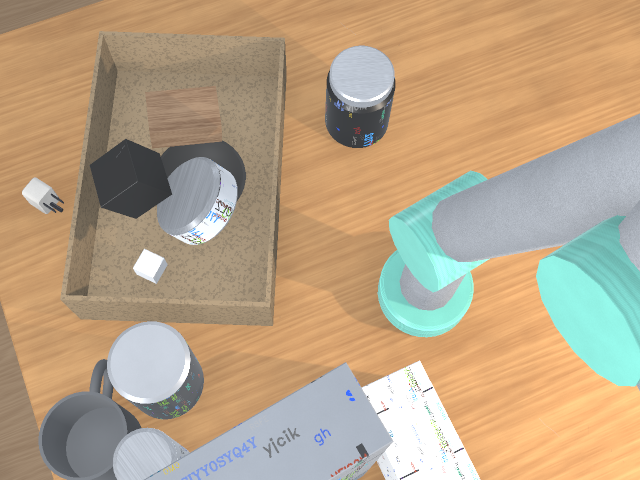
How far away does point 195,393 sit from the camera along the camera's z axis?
0.79 meters

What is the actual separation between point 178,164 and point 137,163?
0.340 feet

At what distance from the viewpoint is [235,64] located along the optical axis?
0.93 meters

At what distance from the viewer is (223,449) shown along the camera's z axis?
1.675 feet

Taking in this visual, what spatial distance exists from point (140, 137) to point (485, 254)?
1.563ft

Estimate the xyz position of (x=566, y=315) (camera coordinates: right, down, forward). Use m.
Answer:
(0.123, 0.038, 0.411)

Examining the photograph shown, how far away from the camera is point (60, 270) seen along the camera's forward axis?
87.1cm

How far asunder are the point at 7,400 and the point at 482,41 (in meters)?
1.09

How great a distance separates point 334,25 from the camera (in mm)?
980

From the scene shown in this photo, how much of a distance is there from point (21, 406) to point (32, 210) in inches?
29.69

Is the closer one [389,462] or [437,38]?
[389,462]

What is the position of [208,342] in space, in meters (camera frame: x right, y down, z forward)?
(-0.115, 0.106, 0.846)

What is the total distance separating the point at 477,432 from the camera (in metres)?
0.82

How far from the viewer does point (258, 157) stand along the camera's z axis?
916mm

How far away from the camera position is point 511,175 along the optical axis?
20.26 inches

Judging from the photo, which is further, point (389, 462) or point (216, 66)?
point (216, 66)

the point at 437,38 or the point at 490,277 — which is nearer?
the point at 490,277
